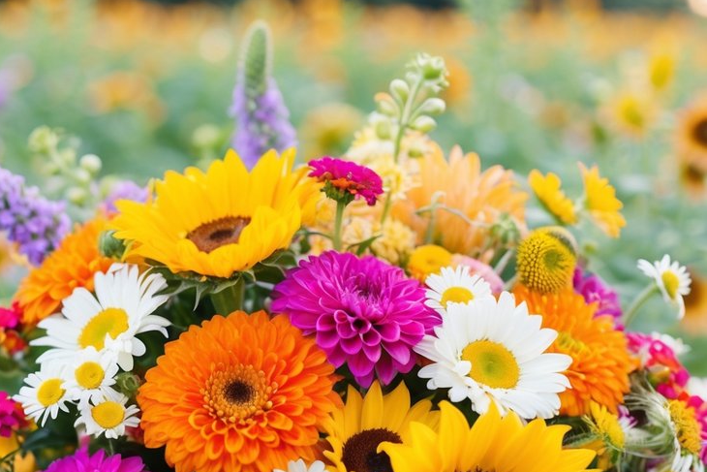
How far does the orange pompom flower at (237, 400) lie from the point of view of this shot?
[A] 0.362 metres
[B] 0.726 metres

[B]

